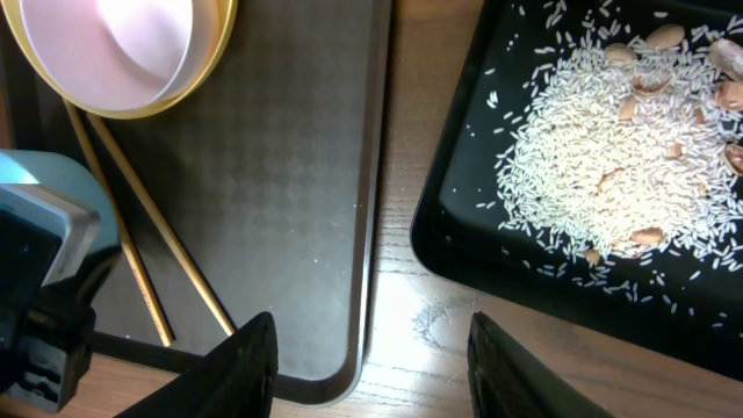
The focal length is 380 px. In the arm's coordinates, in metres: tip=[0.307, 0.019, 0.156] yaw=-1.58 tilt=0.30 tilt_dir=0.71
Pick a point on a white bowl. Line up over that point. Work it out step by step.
White bowl: pixel (122, 50)
Where the gripper would land: (413, 224)
Error right in the picture ≈ -0.212 m
Error up in the picture ≈ 0.108 m
Picture right, in the arm's axes = (cos(yaw), sin(yaw)) = (cos(-1.58), sin(-1.58)) = (-0.009, -1.000)
Picture up, in the arm's axes = (-sin(yaw), cos(yaw)) = (1.000, -0.009)
Move = error right × picture right + error up × picture up = -0.212 × (-0.009, -1.000) + 0.108 × (1.000, -0.009) = (0.110, 0.211) m
Goal = tip + move = (0.307, 0.019) + (0.110, 0.211) = (0.417, 0.230) m
Length of the move = √(0.110² + 0.211²) = 0.238 m
Lined up already (within 0.02 m)? 0.238 ≥ 0.02, so no
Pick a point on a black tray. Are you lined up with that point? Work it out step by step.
Black tray: pixel (457, 238)
Where the gripper would land: (413, 224)
Error right in the picture ≈ 0.026 m
Error up in the picture ≈ -0.018 m
Picture right, in the arm's axes = (cos(yaw), sin(yaw)) = (cos(-1.58), sin(-1.58)) = (-0.009, -1.000)
Picture up, in the arm's axes = (-sin(yaw), cos(yaw)) = (1.000, -0.009)
Move = error right × picture right + error up × picture up = 0.026 × (-0.009, -1.000) + (-0.018) × (1.000, -0.009) = (-0.018, -0.026) m
Goal = tip + move = (0.307, 0.019) + (-0.018, -0.026) = (0.289, -0.007) m
Length of the move = √((-0.018)² + (-0.026)²) = 0.032 m
Lined up (within 0.02 m)? 0.032 ≥ 0.02, so no
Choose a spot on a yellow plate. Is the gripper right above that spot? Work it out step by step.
Yellow plate: pixel (120, 115)
Where the gripper would land: (413, 224)
Error right in the picture ≈ -0.191 m
Error up in the picture ≈ 0.061 m
Picture right, in the arm's axes = (cos(yaw), sin(yaw)) = (cos(-1.58), sin(-1.58)) = (-0.009, -1.000)
Picture up, in the arm's axes = (-sin(yaw), cos(yaw)) = (1.000, -0.009)
Move = error right × picture right + error up × picture up = -0.191 × (-0.009, -1.000) + 0.061 × (1.000, -0.009) = (0.063, 0.190) m
Goal = tip + move = (0.307, 0.019) + (0.063, 0.190) = (0.370, 0.209) m
Length of the move = √(0.063² + 0.190²) = 0.200 m
Lined up (within 0.02 m)? 0.200 ≥ 0.02, so no
